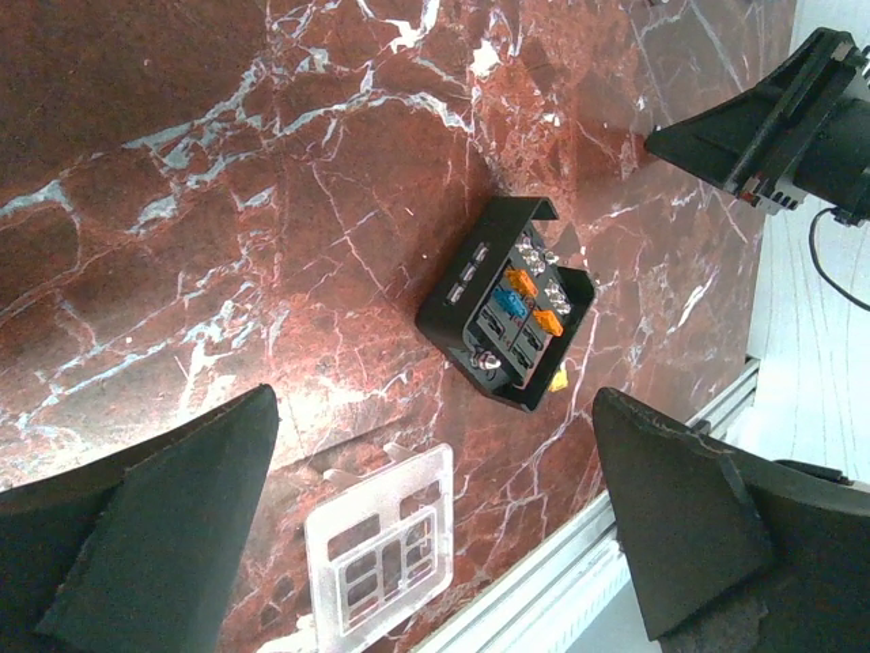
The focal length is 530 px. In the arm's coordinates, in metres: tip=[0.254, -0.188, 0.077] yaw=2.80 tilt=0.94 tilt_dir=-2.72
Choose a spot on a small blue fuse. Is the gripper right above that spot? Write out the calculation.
Small blue fuse: pixel (509, 299)
Spot straight below the gripper: (268, 331)
Gap right in the image ≈ 0.109 m
Gap up in the image ≈ 0.000 m
Image right, in the arm's axes = (cos(yaw), sin(yaw)) = (cos(2.80), sin(2.80)) = (-0.942, 0.335)
Image up, in the arm's axes = (-sin(yaw), cos(yaw)) = (-0.335, -0.942)
Move = gap right × image right + gap up × image up = 0.109 × (-0.942, 0.335) + 0.000 × (-0.335, -0.942) = (-0.103, 0.037) m
Goal = tip + move = (0.254, -0.188) + (-0.103, 0.037) = (0.151, -0.151) m
Length of the move = √((-0.103)² + 0.037²) = 0.109 m
Lined up (within 0.02 m)? 0.109 ≥ 0.02, so no
